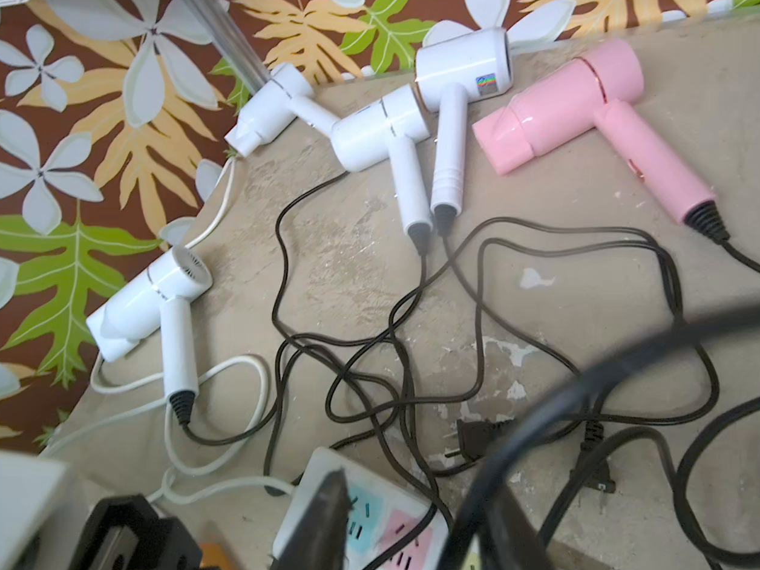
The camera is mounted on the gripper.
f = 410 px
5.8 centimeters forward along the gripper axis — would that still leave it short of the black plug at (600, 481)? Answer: Yes.
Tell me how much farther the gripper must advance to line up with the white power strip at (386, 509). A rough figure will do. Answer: The white power strip at (386, 509): 13 centimeters.
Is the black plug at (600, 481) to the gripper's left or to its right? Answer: Right, no doubt.
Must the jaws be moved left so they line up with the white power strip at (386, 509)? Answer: Yes.
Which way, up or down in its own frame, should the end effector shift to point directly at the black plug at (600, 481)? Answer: To aim directly at the black plug at (600, 481), the end effector must shift, in its own frame, down.
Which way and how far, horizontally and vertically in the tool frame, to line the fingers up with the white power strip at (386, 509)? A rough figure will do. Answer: The gripper should go 2 centimeters to the left and 19 centimeters down.
